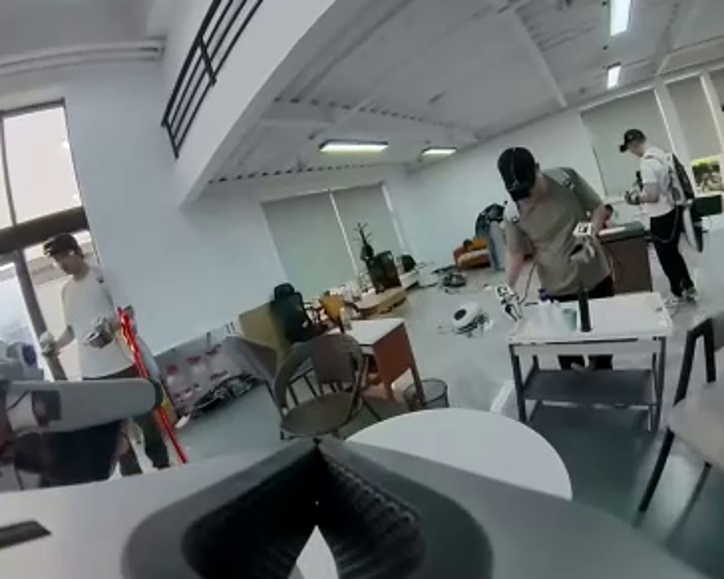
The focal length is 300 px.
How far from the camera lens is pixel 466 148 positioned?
573.4 centimetres

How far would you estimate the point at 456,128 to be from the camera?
16.661 ft

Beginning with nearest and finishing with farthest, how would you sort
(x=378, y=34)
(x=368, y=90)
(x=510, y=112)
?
(x=378, y=34) → (x=368, y=90) → (x=510, y=112)

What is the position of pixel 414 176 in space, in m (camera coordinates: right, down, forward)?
(1.161, -2.435, 6.274)

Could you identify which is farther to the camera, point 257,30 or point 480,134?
point 480,134

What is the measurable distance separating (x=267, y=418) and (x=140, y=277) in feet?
8.35

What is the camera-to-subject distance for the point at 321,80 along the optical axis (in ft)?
8.07

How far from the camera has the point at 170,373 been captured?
2.92 m

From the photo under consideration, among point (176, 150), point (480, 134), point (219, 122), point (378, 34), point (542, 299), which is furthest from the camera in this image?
point (480, 134)

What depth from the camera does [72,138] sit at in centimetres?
265.1

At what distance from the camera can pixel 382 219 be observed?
250.46 inches

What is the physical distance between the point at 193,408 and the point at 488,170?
6329mm

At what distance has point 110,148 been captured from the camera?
9.839 ft

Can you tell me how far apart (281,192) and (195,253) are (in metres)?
1.82

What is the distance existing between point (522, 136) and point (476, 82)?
8.159ft

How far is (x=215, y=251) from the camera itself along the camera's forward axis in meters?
4.00

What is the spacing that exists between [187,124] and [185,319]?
253.6cm

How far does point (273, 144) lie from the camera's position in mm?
3523

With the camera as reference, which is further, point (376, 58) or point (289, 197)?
point (289, 197)

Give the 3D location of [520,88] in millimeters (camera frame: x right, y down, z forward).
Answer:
(2374, -2907, 3730)

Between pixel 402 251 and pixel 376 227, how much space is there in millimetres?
931

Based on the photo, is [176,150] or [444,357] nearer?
[444,357]

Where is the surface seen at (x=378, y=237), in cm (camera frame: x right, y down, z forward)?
(35.9, -107.9, 623.9)
